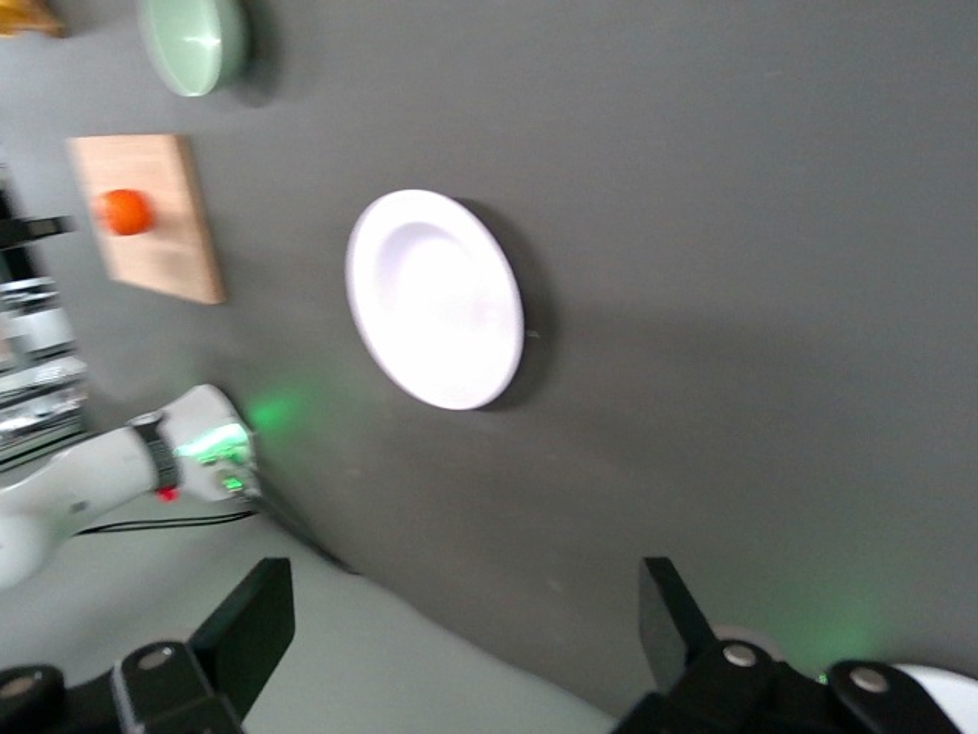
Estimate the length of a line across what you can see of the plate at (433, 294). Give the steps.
Actual size ≈ 21.9 cm
Opposite edges: (384, 198), (486, 403)
Apparent size = sqrt((486 - 384)^2 + (403 - 198)^2) = 229 px
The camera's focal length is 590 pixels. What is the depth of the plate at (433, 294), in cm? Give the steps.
Distance from the camera = focal length * actual size / apparent size = 590 * 21.9 / 229 = 56.4 cm
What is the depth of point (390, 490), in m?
0.80
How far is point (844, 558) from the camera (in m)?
0.45
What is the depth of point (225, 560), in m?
0.98
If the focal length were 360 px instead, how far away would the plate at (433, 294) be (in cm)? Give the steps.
Distance from the camera = focal length * actual size / apparent size = 360 * 21.9 / 229 = 34.4 cm
